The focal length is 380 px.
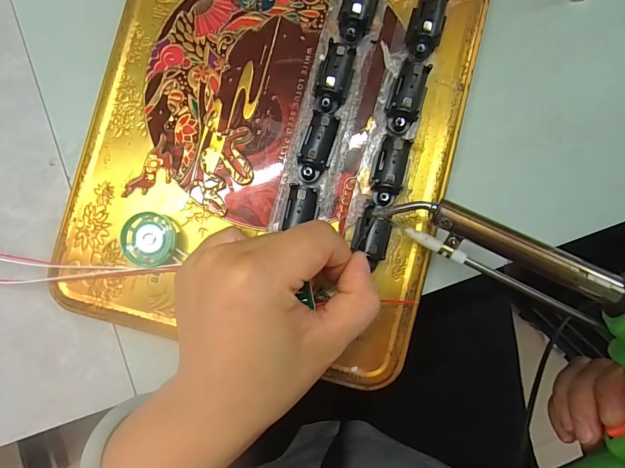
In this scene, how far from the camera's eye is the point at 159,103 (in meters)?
0.204

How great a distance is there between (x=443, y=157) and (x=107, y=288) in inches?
7.48

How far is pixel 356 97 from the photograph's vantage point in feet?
0.658

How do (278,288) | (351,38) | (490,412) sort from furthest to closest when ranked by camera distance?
(490,412) → (351,38) → (278,288)

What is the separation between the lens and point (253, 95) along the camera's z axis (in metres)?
0.201

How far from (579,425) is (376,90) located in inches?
7.86

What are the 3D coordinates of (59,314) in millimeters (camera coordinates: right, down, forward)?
(-142, 45, 213)

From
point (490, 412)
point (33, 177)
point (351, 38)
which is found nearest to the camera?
point (351, 38)

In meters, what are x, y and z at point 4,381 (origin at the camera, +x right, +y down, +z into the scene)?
(-0.173, 0.083, 0.213)

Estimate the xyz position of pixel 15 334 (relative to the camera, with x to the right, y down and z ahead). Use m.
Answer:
(-0.168, 0.057, 0.214)

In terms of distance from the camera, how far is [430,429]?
1.346 feet

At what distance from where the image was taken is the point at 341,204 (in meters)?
0.198

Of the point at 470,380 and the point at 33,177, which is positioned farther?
the point at 470,380

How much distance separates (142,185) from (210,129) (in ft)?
0.154

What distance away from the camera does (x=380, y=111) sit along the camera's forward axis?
0.199 metres

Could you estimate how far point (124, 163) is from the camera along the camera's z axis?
203 mm

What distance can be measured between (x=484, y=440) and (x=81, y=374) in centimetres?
35.7

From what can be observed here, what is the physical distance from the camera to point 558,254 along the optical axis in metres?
0.158

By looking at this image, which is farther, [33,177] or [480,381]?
[480,381]

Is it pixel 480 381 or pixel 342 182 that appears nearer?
pixel 342 182

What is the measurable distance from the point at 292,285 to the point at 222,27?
0.492 feet

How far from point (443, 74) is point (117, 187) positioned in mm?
184

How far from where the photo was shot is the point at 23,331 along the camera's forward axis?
0.701 ft
